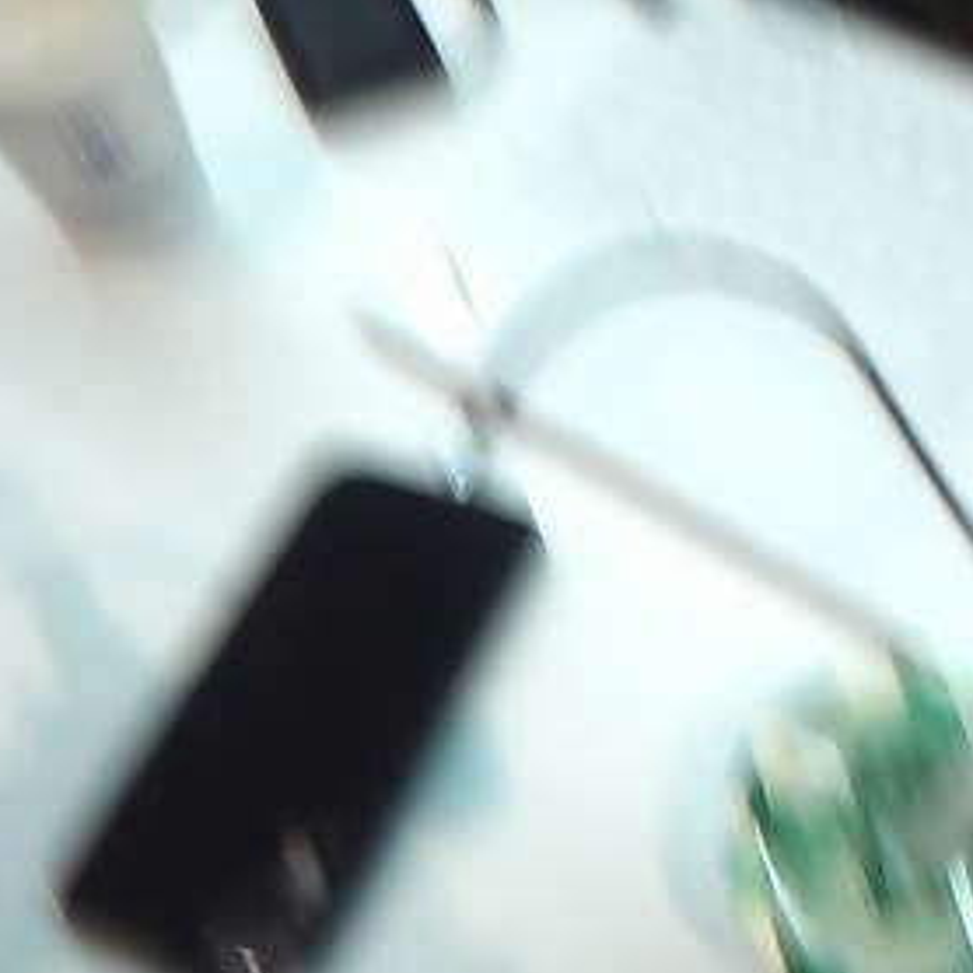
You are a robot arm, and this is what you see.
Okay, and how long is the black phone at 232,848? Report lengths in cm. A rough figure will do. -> 15
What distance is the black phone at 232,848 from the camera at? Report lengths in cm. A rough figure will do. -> 44
